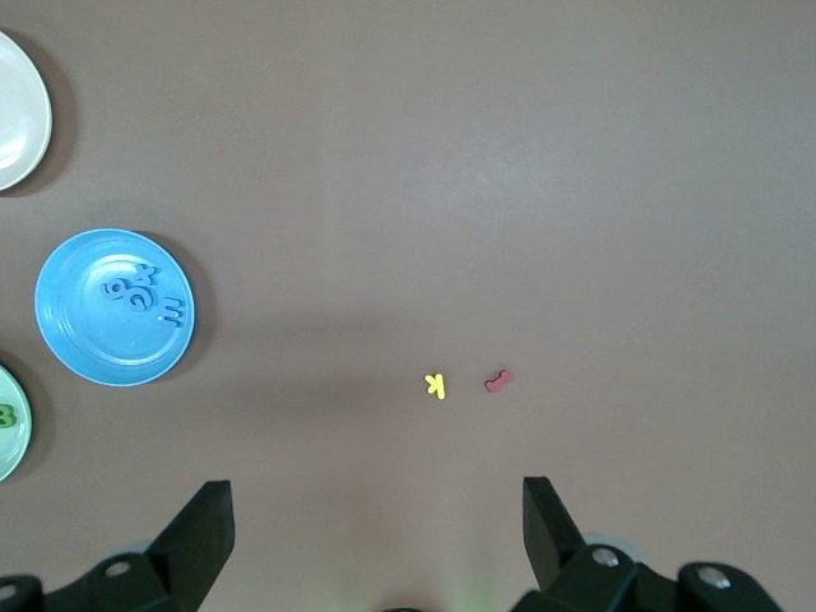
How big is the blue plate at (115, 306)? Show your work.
Actual span: about 19.1 cm
Opposite edges: (35, 307), (193, 307)
Span in the image = 193 - 35 = 158 px
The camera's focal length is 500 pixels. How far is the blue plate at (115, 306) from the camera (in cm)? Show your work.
Distance = focal length * actual span / span in the image = 500 * 19.1 / 158 = 60.4 cm
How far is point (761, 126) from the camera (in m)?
0.60
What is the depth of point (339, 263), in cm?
62.4
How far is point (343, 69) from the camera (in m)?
0.59
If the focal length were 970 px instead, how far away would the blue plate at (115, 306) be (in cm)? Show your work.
Distance = focal length * actual span / span in the image = 970 * 19.1 / 158 = 117.3 cm
